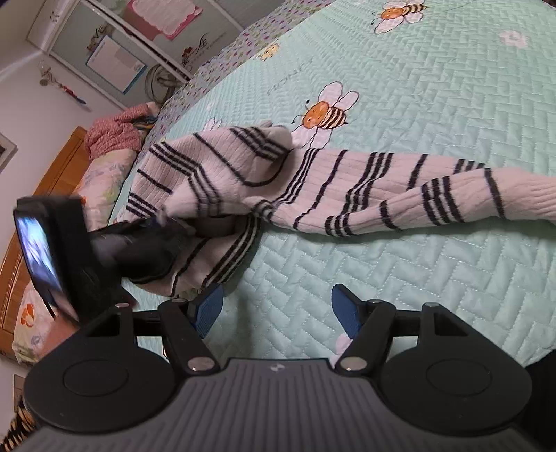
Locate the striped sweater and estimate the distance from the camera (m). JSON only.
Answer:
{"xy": [243, 181], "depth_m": 0.269}

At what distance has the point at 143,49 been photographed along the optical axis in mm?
1796

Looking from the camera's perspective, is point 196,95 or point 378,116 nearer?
point 378,116

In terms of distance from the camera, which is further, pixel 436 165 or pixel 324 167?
pixel 324 167

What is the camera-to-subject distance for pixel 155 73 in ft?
6.659

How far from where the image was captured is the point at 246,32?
3.824 ft

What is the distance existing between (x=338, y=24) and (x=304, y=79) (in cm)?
24.8

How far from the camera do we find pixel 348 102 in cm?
31.5

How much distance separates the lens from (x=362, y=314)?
9.2 cm

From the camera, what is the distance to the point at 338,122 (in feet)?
1.011

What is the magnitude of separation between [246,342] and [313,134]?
0.270 metres

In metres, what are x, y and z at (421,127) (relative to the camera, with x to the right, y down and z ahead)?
(0.148, -0.103, 0.224)

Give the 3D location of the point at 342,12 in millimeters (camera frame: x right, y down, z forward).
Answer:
(175, -588, 512)

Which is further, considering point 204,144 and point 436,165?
point 204,144

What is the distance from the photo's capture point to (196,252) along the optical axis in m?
0.271

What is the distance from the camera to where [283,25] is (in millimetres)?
785

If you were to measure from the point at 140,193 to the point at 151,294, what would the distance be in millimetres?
218

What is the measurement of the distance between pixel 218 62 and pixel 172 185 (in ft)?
3.804
